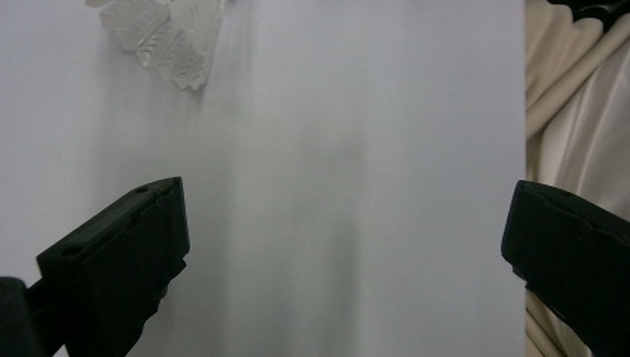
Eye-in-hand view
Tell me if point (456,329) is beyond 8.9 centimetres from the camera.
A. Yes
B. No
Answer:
A
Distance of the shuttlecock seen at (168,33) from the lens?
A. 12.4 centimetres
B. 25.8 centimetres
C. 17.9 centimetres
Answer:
C
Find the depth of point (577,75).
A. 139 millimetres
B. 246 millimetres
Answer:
B
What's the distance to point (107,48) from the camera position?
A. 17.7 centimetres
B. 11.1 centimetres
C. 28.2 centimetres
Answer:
A
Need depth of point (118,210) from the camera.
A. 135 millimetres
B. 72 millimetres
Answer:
B
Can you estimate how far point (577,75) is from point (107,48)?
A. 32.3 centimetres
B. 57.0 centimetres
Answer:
A
